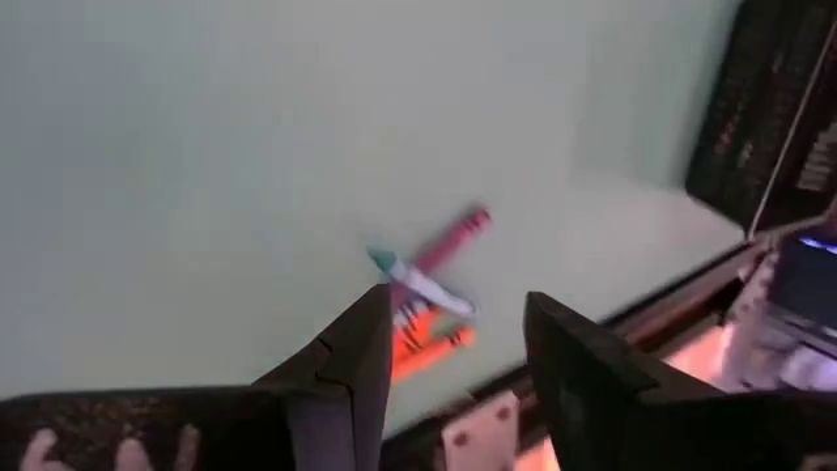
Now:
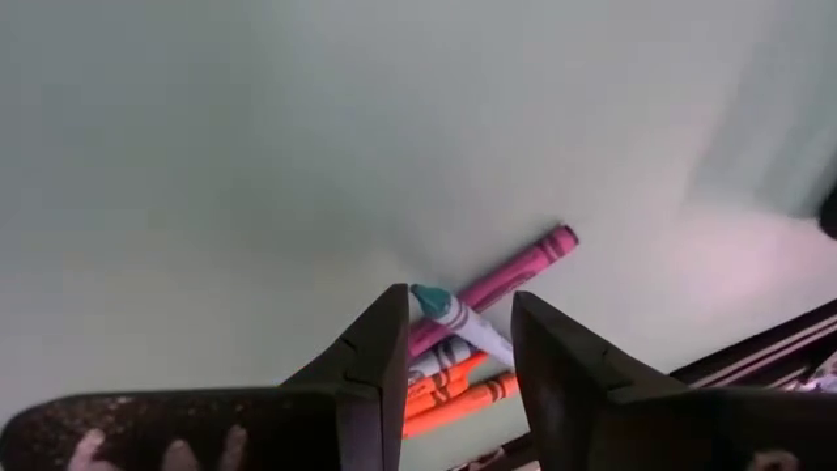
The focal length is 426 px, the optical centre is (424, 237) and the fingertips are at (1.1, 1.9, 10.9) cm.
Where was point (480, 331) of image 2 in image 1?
[429, 287]
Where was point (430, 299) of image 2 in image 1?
[383, 260]
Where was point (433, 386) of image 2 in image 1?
[405, 337]
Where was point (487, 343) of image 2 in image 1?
[436, 296]
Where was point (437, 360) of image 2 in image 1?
[403, 314]
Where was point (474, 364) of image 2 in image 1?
[432, 317]
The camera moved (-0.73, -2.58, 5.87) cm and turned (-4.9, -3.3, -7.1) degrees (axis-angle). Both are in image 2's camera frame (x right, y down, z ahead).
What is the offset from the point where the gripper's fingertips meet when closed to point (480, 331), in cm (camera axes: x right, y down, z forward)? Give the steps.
In image 1: (429, 287)
Lens distortion: small
Without the rotation = (429, 287) rotated by (4.9, 3.3, 7.1) degrees = (449, 252)
Parallax in y = 252 − 331 = -79 px
Pixels from centre = 252 − 237 = 15 px
Depth = (focal length × move down − pixels from centre × move ahead) / parallax = (426 × (-2.58) − 15 × 5.87) / (-79) = (-1099.08 − 88.05) / (-79) = -1187.13 / (-79) = 15.0 cm
Right of the camera = (x − centre x) × depth / focal length = (480 − 424) × 15.0 / 426 = 2.0 cm
Down from the camera = (y − centre y) × depth / focal length = (331 − 237) × 15.0 / 426 = 3.3 cm
From the fingertips = (right, down, depth) − fingertips = (2.0, 3.3, 15.0) − (1.1, 1.9, 10.9) = (0.9, 1.4, 4.1) cm
Between the fingers? no
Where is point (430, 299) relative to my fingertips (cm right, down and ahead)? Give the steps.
In image 1: (383, 260)
Lens distortion: small
Without the rotation = (383, 260) rotated by (4.9, 3.3, 7.1) degrees = (407, 220)
Parallax in y = 220 − 299 = -79 px
Pixels from centre = 220 − 237 = -17 px
Depth = (focal length × move down − pixels from centre × move ahead) / parallax = (426 × (-2.58) − (-17) × 5.87) / (-79) = (-1099.08 − (-99.79)) / (-79) = -999.29 / (-79) = 12.6 cm
Right of the camera = (x − centre x) × depth / focal length = (430 − 424) × 12.6 / 426 = 0.2 cm
Down from the camera = (y − centre y) × depth / focal length = (299 − 237) × 12.6 / 426 = 1.8 cm
From the fingertips = (right, down, depth) − fingertips = (0.2, 1.8, 12.6) − (1.1, 1.9, 10.9) = (-0.9, -0.1, 1.7) cm
Between the fingers? no
